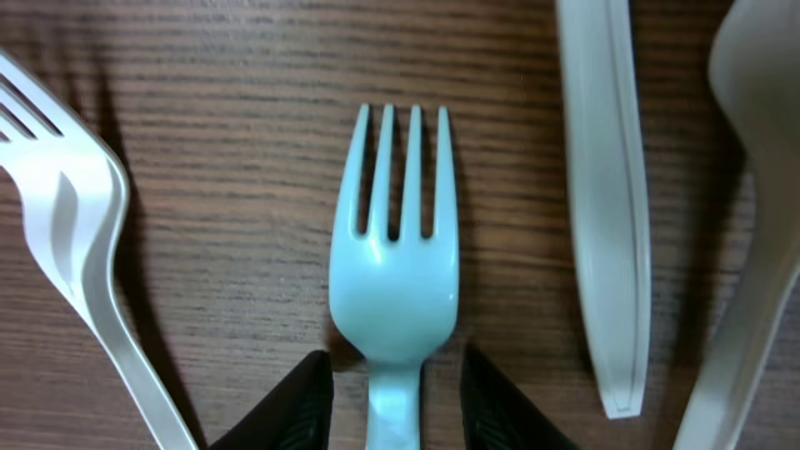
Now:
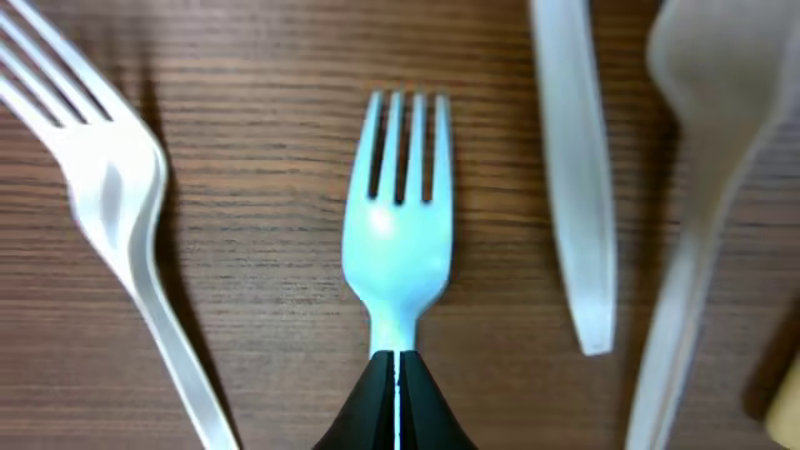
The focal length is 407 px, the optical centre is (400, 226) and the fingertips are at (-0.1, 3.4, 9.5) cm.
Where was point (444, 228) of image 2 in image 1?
[448, 268]
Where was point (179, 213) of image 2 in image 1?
[144, 237]
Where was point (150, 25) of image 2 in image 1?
[103, 25]
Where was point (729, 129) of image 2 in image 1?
out of view
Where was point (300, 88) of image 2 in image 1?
[277, 101]
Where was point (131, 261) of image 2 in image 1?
[88, 293]
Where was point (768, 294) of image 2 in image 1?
out of view
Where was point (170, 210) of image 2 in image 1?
[134, 234]
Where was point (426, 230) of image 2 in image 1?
[427, 271]
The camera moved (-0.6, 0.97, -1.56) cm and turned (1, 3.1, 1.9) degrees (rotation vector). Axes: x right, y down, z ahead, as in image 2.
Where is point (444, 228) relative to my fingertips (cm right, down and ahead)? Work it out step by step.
Match in image 1: (448, 268)
Lens distortion: small
With the camera's turn undone = (448, 268) rotated by (-1, -3.1, -1.9) degrees = (427, 274)
Disparity in y = 274 − 228 = 46 px
Pixels from centre = 274 − 226 = 48 px
Depth = (focal length × move down − pixels from centre × move ahead) ÷ disparity = (407 × 0.97 − 48 × (-1.56)) ÷ 46 = (394.79 − (-74.88)) ÷ 46 = 469.67 ÷ 46 = 10.2 cm
Right of the camera = (x − centre x) × depth ÷ focal length = (444 − 400) × 10.2 ÷ 407 = 1.1 cm
Down from the camera = (y − centre y) × depth ÷ focal length = (228 − 226) × 10.2 ÷ 407 = 0.1 cm
Offset = (right, down, depth) − fingertips = (1.1, 0.1, 10.2) − (-0.1, 3.4, 9.5) = (1.2, -3.3, 0.7) cm
If I closed now, would that point be between the fingertips? no
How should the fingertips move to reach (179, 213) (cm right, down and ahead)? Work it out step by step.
Match in image 1: (144, 237)
Lens distortion: small
With the camera's turn undone = (144, 237) rotated by (-1, -3.1, -1.9) degrees = (113, 254)
Disparity in x = 113 − 179 = -66 px
Pixels from centre = 113 − 400 = -287 px
Depth = (focal length × move right − pixels from centre × move ahead) ÷ disparity = (407 × (-0.6) − (-287) × (-1.56)) ÷ (-66) = (-244.2 − 447.72) ÷ (-66) = -691.92 ÷ (-66) = 10.5 cm
Right of the camera = (x − centre x) × depth ÷ focal length = (179 − 400) × 10.5 ÷ 407 = -5.7 cm
Down from the camera = (y − centre y) × depth ÷ focal length = (213 − 226) × 10.5 ÷ 407 = -0.3 cm
Offset = (right, down, depth) − fingertips = (-5.7, -0.3, 10.5) − (-0.1, 3.4, 9.5) = (-5.6, -3.7, 1.0) cm
If I closed now, would that point be between the fingertips? no
